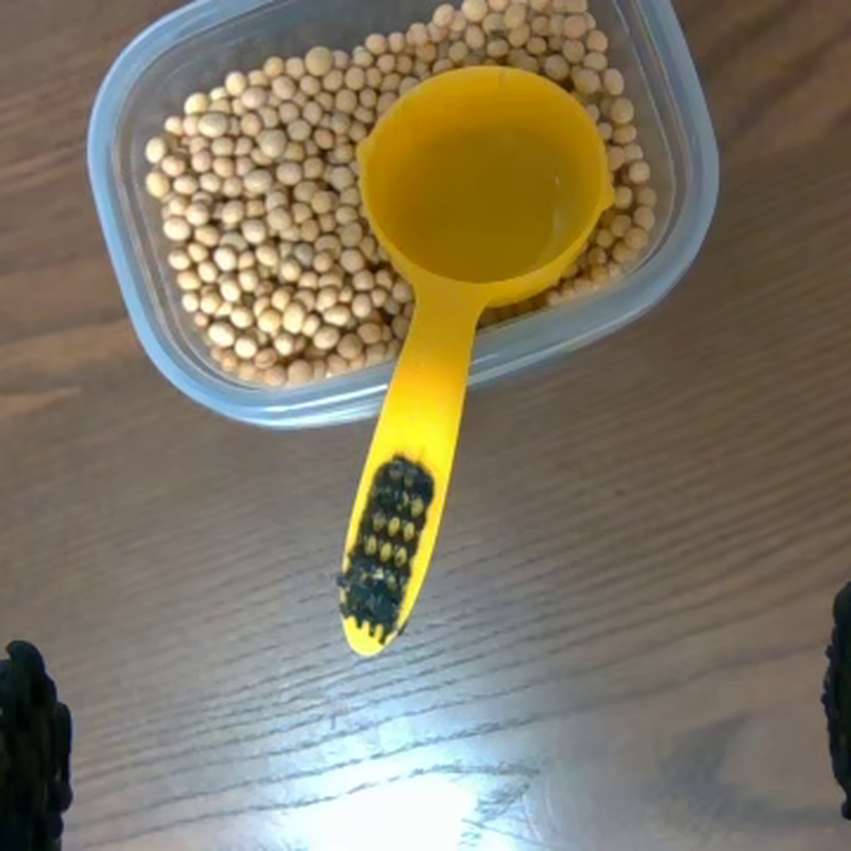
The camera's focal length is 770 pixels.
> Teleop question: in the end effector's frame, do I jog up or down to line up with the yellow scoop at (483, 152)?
up
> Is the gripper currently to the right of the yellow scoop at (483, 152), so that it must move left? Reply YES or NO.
NO
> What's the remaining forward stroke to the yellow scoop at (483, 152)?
about 0.156 metres
